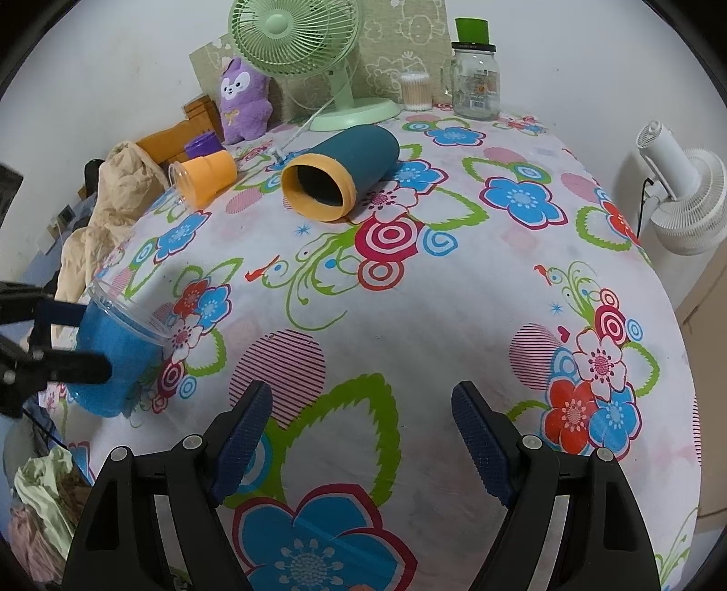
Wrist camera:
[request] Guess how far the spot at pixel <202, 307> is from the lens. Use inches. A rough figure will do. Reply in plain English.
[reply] Its depth is about 8 in.
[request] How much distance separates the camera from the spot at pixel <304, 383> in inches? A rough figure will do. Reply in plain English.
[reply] That's 6 in.
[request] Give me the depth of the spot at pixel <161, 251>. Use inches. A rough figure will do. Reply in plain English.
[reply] 11 in or so.
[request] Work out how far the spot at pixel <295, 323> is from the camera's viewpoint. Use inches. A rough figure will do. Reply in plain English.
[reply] About 6 in from the camera.
